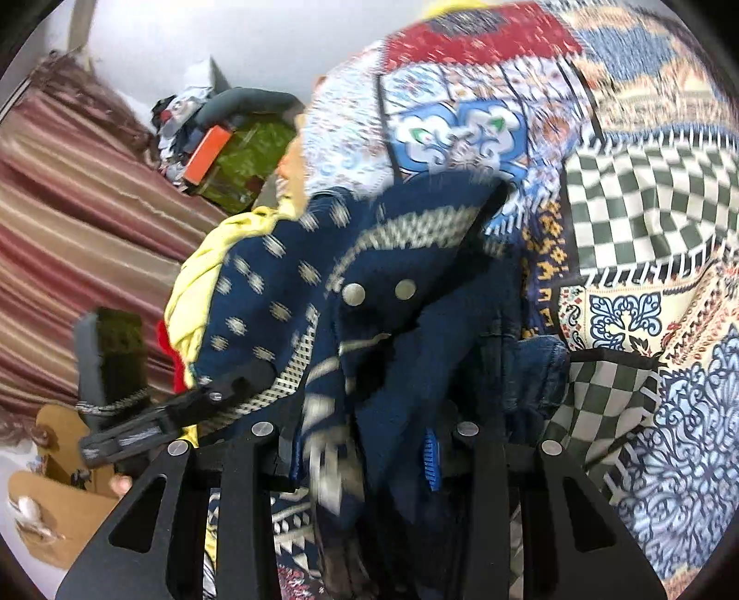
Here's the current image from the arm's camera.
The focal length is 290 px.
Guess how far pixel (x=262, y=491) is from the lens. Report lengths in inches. 2.2
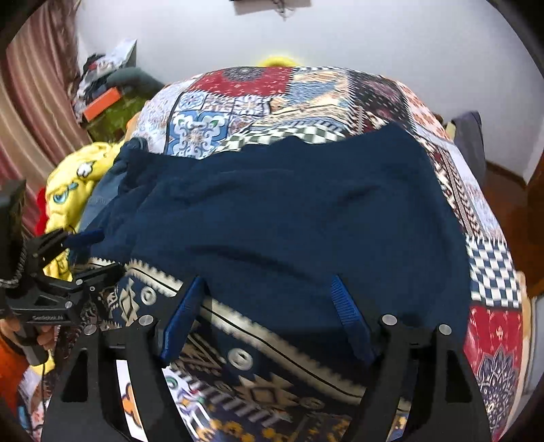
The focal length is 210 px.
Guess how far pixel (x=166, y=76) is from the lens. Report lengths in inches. 43.1
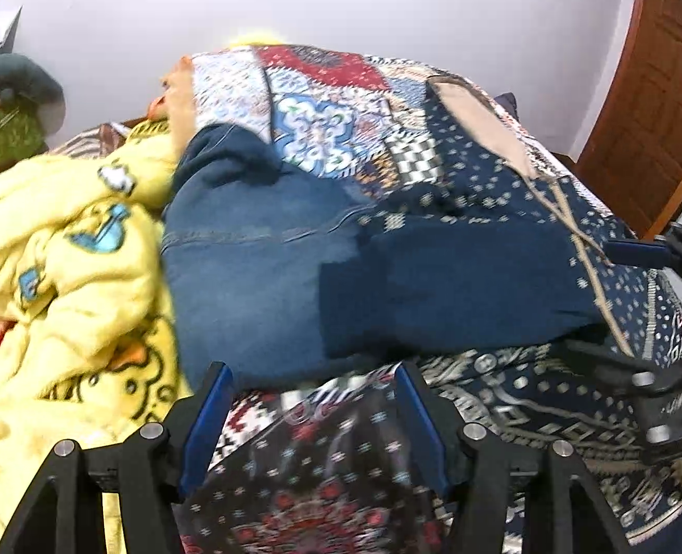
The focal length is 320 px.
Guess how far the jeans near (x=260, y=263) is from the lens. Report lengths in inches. 10.6
